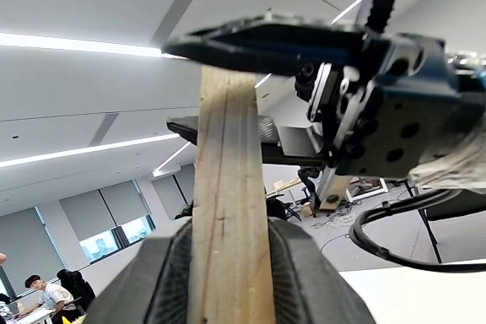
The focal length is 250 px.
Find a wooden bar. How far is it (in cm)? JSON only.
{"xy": [229, 147], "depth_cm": 10.8}
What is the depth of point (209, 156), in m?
0.10
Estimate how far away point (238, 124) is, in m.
0.11
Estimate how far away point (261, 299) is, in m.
0.08
